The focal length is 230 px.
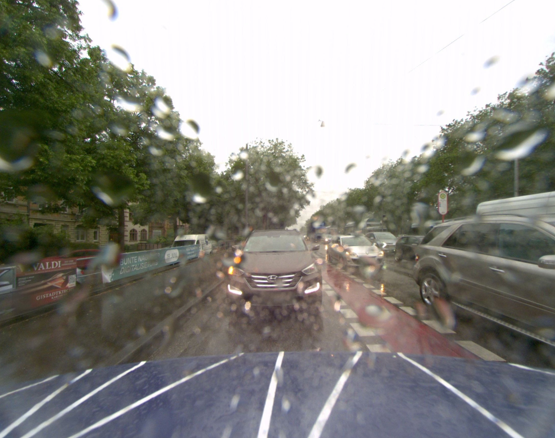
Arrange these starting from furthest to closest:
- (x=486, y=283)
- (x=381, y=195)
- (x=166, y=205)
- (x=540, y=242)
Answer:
(x=381, y=195), (x=166, y=205), (x=486, y=283), (x=540, y=242)

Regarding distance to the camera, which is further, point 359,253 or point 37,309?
point 359,253

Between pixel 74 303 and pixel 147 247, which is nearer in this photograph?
pixel 74 303

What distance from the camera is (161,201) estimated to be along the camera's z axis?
19.9m

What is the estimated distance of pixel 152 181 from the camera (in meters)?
19.5

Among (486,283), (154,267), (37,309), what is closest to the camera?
(486,283)

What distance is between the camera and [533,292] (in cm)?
238

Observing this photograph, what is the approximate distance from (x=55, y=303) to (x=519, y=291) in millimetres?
7674

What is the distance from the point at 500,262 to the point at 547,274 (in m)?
0.67

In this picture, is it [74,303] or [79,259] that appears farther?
[79,259]

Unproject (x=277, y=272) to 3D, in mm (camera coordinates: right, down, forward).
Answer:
(-6, 973, 4102)

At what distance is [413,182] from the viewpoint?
54551 mm

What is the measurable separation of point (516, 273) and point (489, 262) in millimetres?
375

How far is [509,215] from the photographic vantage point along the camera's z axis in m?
6.04

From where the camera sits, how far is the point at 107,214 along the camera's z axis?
1251 centimetres

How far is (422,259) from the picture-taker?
474 cm

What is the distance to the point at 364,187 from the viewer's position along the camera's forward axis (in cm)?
7403

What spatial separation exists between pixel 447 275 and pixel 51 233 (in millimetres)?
26231

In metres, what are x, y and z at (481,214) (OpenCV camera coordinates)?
(6.21, -0.14, 6.92)

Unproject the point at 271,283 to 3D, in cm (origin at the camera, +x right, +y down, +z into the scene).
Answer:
(-11, 110, 385)

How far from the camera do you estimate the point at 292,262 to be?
454cm

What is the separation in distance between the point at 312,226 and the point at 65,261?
3532 cm

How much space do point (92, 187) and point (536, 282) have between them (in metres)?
16.3
